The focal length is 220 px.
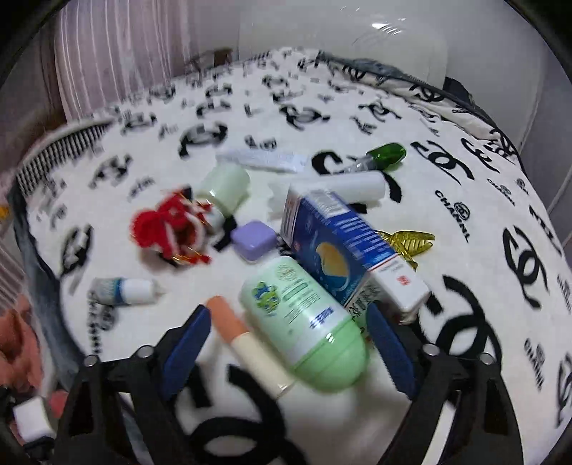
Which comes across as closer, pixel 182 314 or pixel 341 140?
pixel 182 314

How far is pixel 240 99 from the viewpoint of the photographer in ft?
1.55

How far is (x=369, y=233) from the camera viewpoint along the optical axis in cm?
12.6

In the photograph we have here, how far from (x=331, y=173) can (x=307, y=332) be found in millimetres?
192

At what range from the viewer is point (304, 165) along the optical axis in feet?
0.83

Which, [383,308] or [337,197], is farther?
[337,197]

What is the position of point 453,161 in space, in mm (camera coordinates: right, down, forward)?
(279, -147, 271)

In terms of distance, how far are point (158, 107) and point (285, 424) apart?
697 mm

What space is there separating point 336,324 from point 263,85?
72.3cm

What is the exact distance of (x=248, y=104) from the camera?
437 mm

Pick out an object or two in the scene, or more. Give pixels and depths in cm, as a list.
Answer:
- red knitted ornament [170, 227]: 16.0 cm
- green bottle [307, 326]: 10.9 cm
- pale green jar [225, 188]: 20.0 cm
- yellow hair clip [408, 243]: 16.6 cm
- dark green vial [386, 154]: 23.3 cm
- blue carton [333, 240]: 13.2 cm

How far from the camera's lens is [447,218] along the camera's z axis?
19.6 centimetres

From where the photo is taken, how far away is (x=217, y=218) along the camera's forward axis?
195 mm

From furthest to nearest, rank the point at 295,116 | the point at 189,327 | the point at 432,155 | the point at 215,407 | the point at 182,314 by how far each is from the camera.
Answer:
1. the point at 295,116
2. the point at 432,155
3. the point at 182,314
4. the point at 215,407
5. the point at 189,327

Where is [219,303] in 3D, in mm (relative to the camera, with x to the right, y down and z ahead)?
(-49, 40, 150)

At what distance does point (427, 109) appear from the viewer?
0.45m

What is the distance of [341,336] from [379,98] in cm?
60.0

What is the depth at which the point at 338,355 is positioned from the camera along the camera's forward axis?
0.10 m
